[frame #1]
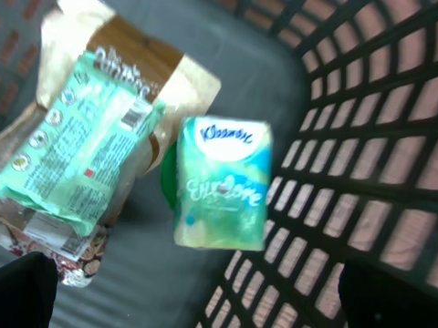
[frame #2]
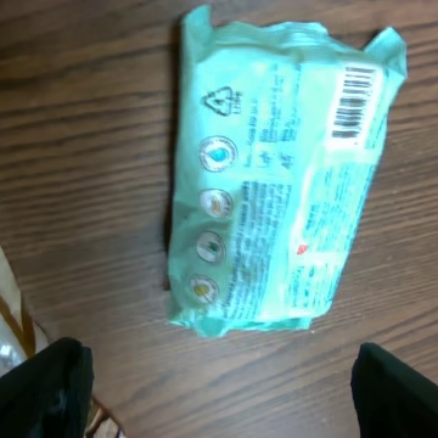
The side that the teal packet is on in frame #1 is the left.
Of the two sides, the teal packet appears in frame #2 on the right.
